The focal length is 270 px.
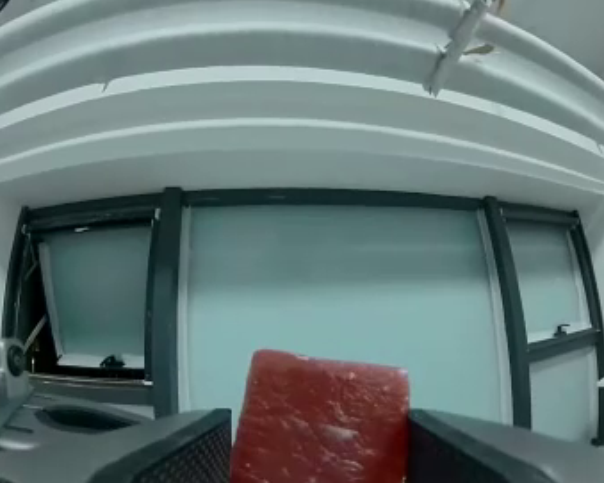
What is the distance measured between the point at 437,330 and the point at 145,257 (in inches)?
57.52

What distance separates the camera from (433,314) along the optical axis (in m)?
1.158

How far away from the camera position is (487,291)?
1.222 m

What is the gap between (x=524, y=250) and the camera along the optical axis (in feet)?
4.335

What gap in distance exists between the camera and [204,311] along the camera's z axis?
3.507 ft

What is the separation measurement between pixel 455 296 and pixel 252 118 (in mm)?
1223

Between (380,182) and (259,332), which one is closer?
(259,332)

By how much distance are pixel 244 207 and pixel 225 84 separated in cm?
52.7

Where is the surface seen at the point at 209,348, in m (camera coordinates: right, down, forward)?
(-0.385, 0.430, 1.017)

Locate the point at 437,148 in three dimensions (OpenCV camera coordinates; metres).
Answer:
(0.571, -0.410, 1.071)

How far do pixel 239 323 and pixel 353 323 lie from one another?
0.489 m

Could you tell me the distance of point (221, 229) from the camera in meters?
1.201

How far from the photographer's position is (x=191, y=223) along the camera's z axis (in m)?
1.194

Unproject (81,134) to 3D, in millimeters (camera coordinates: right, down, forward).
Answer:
(-928, -482, 953)

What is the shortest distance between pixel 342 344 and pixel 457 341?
58.0cm

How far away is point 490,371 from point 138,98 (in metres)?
1.998

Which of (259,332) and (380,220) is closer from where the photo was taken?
(259,332)

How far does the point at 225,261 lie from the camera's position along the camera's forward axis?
1.152 m

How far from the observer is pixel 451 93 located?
1017mm

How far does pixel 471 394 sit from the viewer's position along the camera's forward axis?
1.042 m

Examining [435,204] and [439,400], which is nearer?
[439,400]
